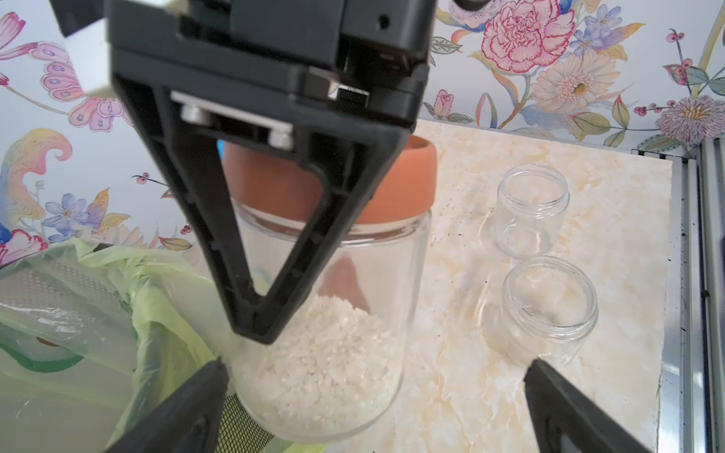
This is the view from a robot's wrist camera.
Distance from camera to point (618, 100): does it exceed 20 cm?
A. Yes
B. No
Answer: A.
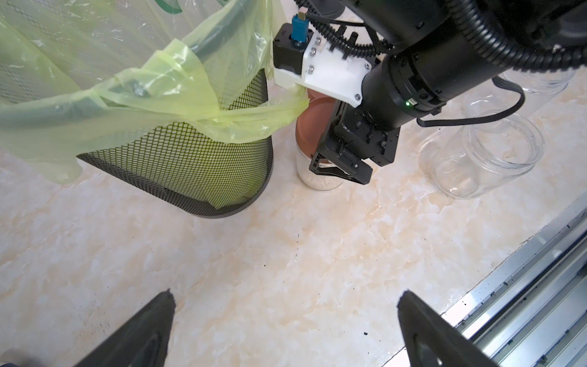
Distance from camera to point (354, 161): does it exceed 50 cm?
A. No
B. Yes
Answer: A.
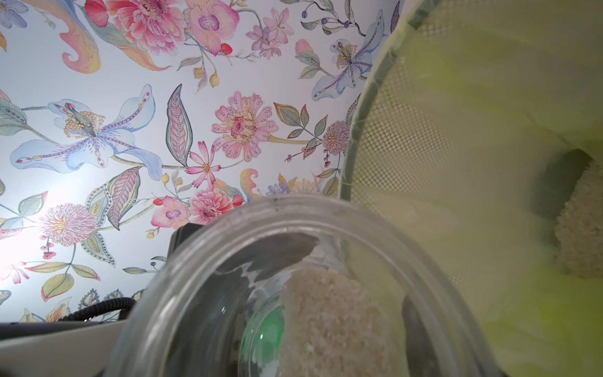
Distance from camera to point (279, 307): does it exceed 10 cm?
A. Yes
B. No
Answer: B.
